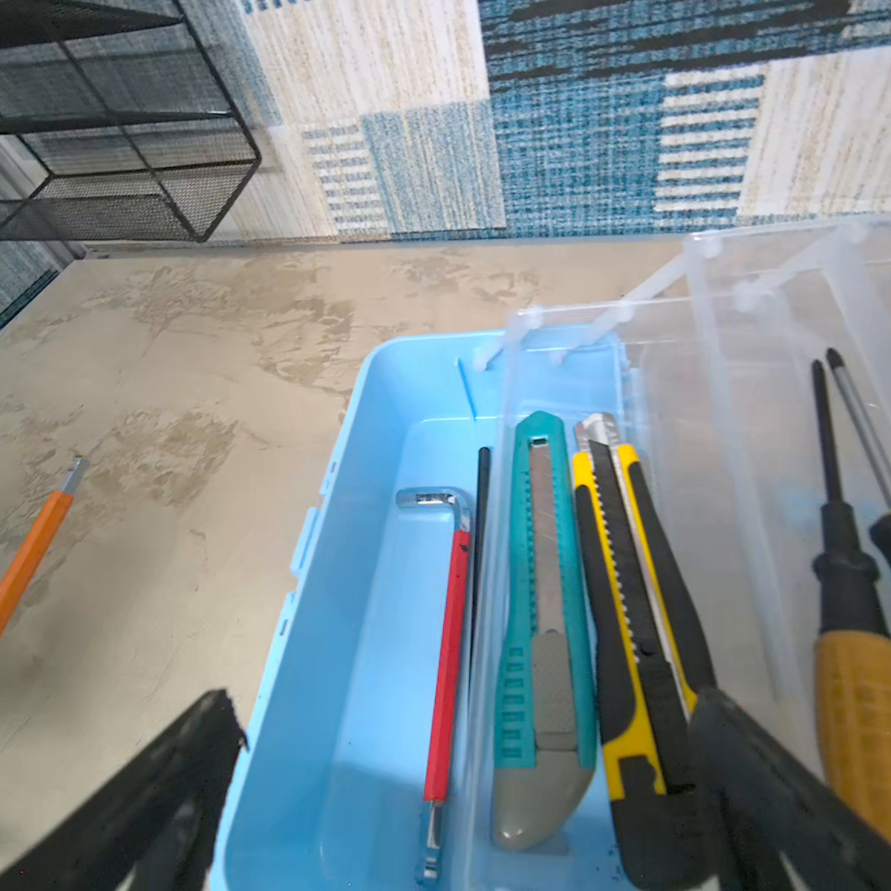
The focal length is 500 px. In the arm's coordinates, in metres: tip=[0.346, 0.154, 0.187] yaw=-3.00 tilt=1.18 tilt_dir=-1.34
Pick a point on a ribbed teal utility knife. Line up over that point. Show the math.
Ribbed teal utility knife: at (547, 750)
Going straight down, the gripper lands at: (514, 792)
Gap right in the picture ≈ 0.011 m
Gap up in the picture ≈ 0.011 m
Picture right, in the arm's axes = (cos(yaw), sin(yaw)) = (cos(-3.00), sin(-3.00)) = (-0.990, -0.141)
Picture up, in the arm's axes = (-sin(yaw), cos(yaw)) = (0.141, -0.990)
Move = gap right × picture right + gap up × picture up = 0.011 × (-0.990, -0.141) + 0.011 × (0.141, -0.990) = (-0.009, -0.012) m
New position = tip + move = (0.346, 0.154) + (-0.009, -0.012) = (0.337, 0.142) m
Length of the move = √((-0.009)² + (-0.012)²) = 0.015 m
Already lined up (within 0.02 m)? 0.015 < 0.02, so yes
